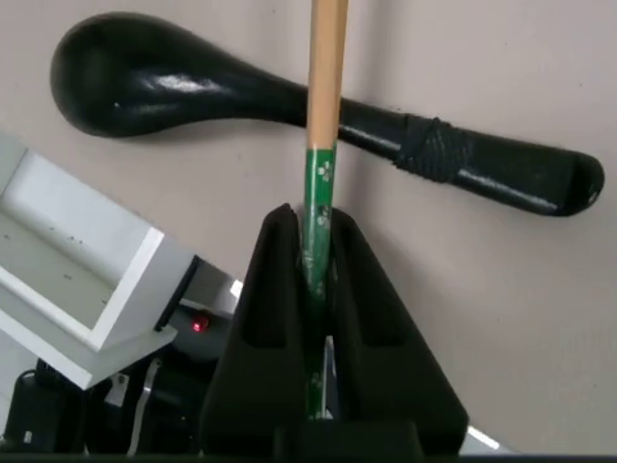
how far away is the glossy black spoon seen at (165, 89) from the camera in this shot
11.6 cm
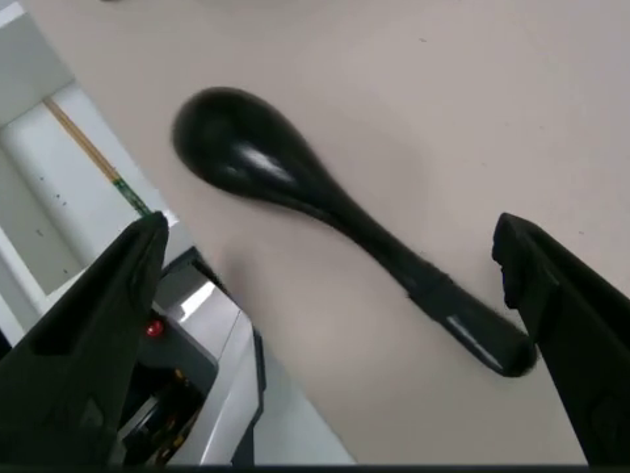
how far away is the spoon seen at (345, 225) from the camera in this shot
15.6 cm
